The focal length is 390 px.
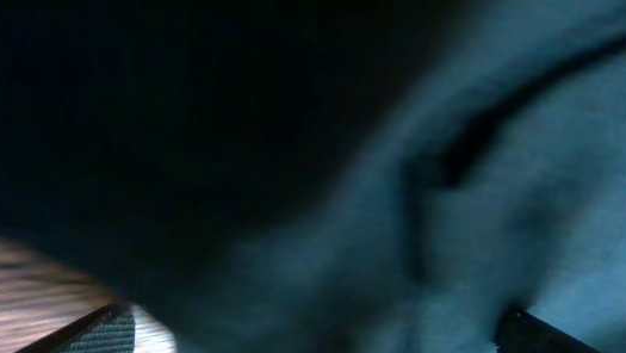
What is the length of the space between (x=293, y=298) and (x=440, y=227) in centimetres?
4.2

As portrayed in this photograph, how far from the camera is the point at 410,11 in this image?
69mm

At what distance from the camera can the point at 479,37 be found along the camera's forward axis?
0.243ft

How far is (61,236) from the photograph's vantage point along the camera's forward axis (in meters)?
0.078

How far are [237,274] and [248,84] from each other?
4.8cm

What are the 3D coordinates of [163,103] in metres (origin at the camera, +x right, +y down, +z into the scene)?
(-0.026, -0.013, 0.068)

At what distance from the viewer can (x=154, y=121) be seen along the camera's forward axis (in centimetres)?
6.9

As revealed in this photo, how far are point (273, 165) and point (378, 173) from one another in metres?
0.024

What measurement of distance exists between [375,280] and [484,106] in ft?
0.169

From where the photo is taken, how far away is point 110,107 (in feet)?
0.217

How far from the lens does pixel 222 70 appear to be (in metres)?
0.067

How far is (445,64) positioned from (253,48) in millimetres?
37

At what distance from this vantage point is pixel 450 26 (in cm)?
7.2

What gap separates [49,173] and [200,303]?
47mm

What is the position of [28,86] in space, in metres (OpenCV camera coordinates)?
(-0.045, -0.014, 0.062)

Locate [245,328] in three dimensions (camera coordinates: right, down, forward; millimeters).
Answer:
(-19, 42, 105)

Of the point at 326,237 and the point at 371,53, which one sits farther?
the point at 326,237

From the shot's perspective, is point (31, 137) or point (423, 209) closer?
point (31, 137)

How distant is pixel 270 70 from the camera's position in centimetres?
6.9

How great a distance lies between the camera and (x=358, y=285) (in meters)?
0.103

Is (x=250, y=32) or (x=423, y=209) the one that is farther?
(x=423, y=209)
